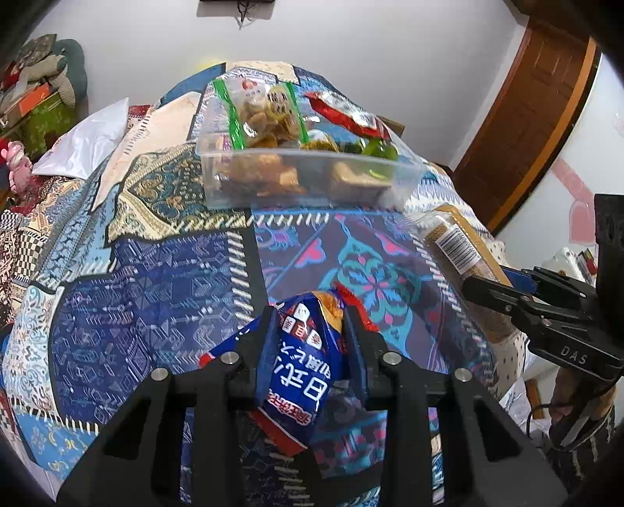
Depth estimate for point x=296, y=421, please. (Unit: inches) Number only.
3.1
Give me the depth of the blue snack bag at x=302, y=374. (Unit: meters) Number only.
0.091
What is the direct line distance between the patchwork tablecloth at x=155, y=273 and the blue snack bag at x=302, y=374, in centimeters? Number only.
15.0
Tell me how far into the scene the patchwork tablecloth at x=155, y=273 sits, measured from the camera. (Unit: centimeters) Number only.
16.7
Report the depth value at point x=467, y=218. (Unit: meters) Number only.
0.358
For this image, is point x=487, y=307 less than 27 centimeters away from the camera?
Yes
